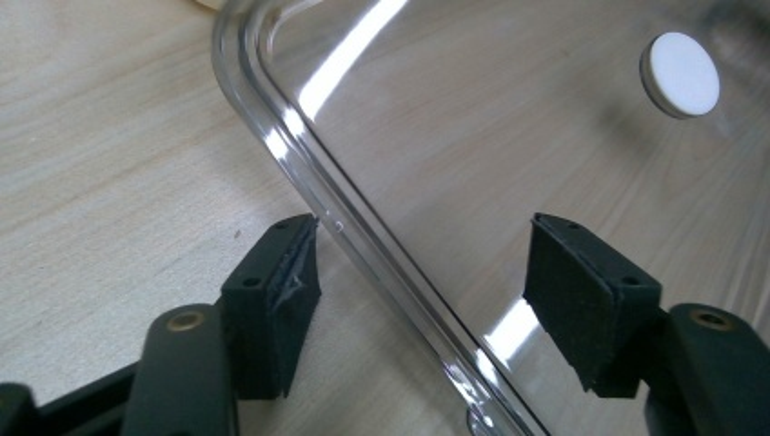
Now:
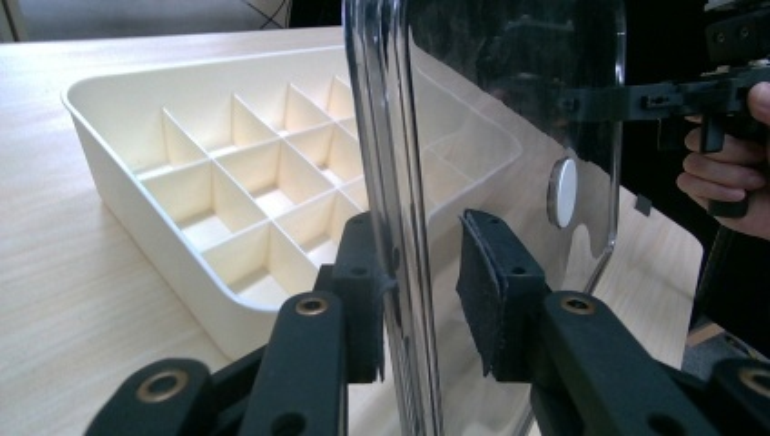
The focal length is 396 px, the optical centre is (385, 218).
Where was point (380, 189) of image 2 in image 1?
moved
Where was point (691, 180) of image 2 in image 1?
out of view
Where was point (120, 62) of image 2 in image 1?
out of view
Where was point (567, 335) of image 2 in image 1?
on the gripper
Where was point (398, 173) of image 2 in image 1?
moved
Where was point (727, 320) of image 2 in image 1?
out of view
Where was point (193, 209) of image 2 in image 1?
out of view
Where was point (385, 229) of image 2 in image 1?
moved
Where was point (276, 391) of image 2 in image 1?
on the gripper
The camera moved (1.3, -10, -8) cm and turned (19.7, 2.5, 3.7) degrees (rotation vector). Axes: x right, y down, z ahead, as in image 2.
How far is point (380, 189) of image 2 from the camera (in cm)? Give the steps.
Match in image 1: it moved, so can't triangulate
Depth by eye ≈ 8.3 cm
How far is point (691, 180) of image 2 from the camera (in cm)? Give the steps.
Match in image 1: out of view, so can't triangulate
Depth by eye ≈ 32.3 cm
